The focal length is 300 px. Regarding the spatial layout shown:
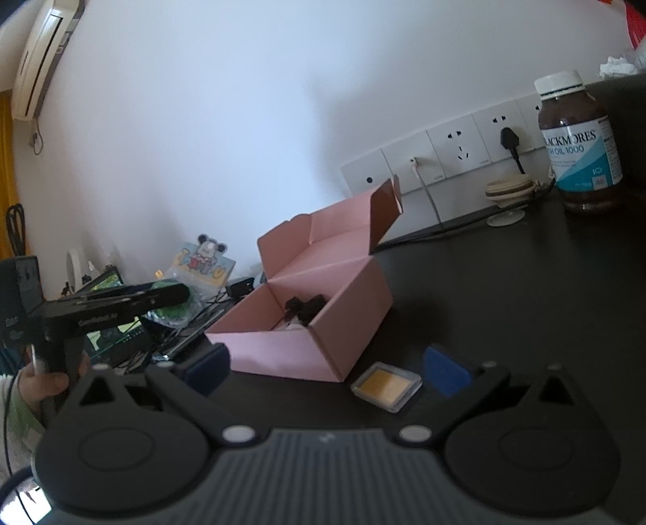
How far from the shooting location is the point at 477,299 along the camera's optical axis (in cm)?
24.1

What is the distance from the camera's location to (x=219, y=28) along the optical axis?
1.529 feet

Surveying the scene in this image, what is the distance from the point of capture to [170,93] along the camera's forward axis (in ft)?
1.899

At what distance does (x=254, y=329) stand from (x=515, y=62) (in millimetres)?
577

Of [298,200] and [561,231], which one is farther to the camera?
[298,200]

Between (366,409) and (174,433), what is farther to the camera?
(366,409)

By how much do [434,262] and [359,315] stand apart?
0.152 m

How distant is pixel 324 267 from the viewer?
1.097ft

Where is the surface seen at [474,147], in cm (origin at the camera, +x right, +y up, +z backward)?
(24.3, 20.7, -41.3)

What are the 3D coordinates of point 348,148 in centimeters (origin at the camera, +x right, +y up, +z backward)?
(4.1, 22.5, -50.3)

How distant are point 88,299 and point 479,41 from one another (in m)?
0.630

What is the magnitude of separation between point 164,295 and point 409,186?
0.416 meters

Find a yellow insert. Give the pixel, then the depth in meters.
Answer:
(386, 386), 0.197 meters

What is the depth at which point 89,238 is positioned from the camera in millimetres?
995

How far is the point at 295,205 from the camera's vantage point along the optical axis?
1.942 feet

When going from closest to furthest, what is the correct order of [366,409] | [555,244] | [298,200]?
[366,409] → [555,244] → [298,200]

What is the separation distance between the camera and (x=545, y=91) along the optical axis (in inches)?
8.89

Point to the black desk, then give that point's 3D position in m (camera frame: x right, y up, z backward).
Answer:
[505, 283], at (0.163, -0.008, -0.237)

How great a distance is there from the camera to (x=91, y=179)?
83.8 centimetres
